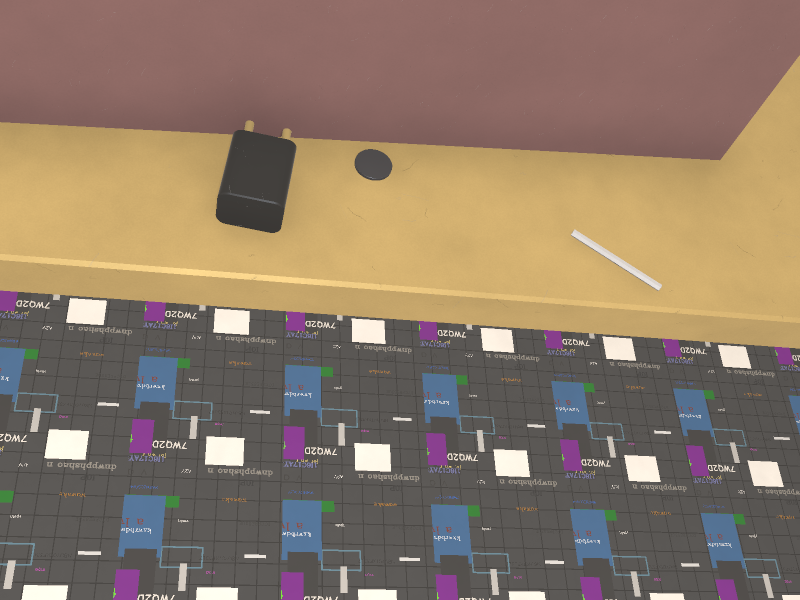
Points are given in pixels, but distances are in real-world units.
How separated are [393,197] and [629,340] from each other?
3.185 feet

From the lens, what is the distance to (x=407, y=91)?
48.4 cm

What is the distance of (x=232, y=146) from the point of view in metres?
0.461

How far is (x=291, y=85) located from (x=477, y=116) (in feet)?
0.332

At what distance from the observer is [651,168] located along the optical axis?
0.549 m

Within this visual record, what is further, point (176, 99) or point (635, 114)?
point (635, 114)

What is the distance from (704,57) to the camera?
0.489 m

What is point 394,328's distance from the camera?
4.338 ft

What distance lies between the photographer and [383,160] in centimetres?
50.5

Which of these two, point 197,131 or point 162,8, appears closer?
point 162,8

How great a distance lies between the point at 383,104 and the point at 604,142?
0.133 metres

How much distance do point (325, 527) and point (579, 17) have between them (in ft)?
2.708

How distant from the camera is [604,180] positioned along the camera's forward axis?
53.5 cm

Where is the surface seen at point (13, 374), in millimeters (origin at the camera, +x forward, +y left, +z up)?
(1168, 471, -91)

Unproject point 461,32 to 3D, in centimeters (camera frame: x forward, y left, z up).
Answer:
(45.4, -2.9, 12.7)

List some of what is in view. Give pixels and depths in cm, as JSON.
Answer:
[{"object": "plug", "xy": [256, 180], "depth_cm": 45.2}, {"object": "coin", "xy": [373, 164], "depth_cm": 50.2}]

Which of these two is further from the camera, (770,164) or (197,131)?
(770,164)

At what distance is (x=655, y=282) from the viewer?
1.637ft
